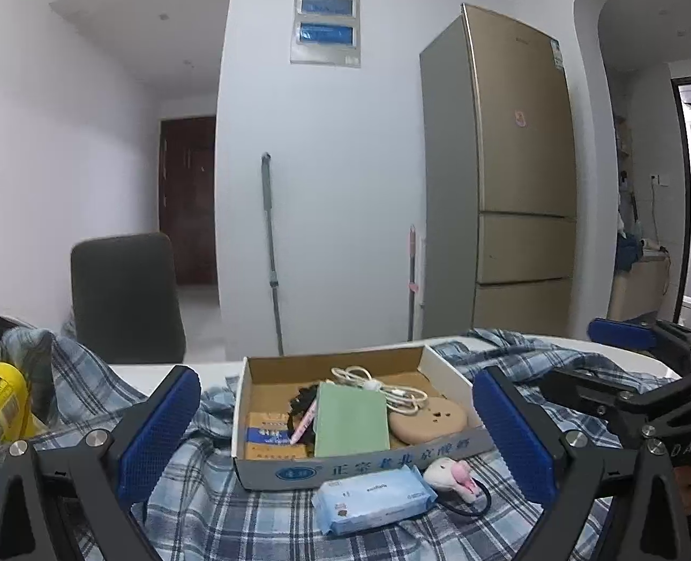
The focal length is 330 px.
The range from the camera to point (443, 396) is 0.376 m.
Point (398, 271) lies at roughly 1.541 m from the camera.
The straight-line distance between point (382, 420) and point (446, 385) is 0.114 m.
The camera depth at point (507, 313) is 1.131 m.
Between point (446, 385) and point (308, 506), the object deeper in the scene is point (446, 385).
The Euclidean distance from point (308, 506) to point (443, 396) measures 0.221 m.
Point (617, 220) lies at roughly 1.270 m from the camera.
The camera depth at point (382, 420) is 0.301 m.
